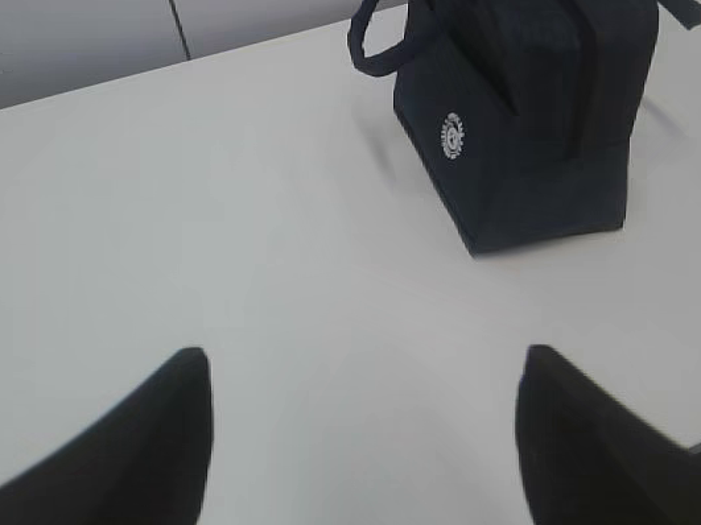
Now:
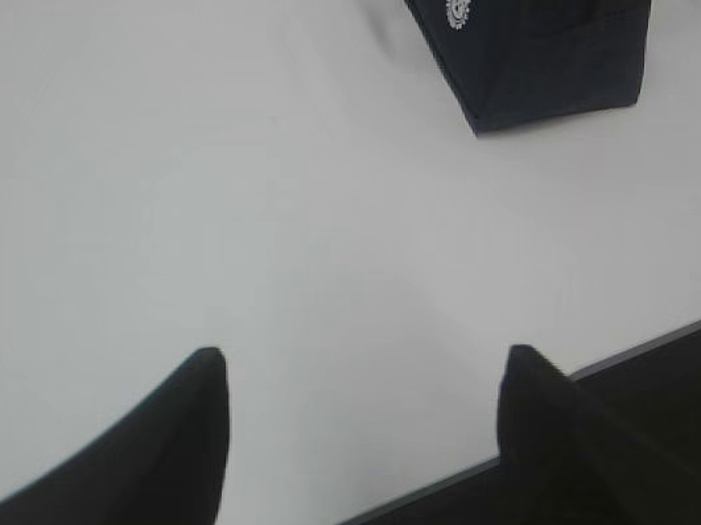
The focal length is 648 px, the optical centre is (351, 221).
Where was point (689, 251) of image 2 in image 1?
[684, 372]
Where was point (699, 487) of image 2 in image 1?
on the gripper
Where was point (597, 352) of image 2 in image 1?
hidden
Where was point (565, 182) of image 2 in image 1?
[561, 302]
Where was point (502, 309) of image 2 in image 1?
[504, 430]
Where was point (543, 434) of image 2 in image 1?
on the gripper
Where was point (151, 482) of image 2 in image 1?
on the gripper
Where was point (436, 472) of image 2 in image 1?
out of view
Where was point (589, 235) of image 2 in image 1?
[586, 355]
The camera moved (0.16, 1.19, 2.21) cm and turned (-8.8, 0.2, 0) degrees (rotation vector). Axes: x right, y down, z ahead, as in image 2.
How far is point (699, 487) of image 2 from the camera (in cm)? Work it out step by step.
In image 1: it moves with the camera, so can't triangulate
Depth ≈ 7.5 cm
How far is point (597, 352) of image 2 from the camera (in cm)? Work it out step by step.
In image 1: hidden, so can't triangulate
Depth ≈ 35.0 cm
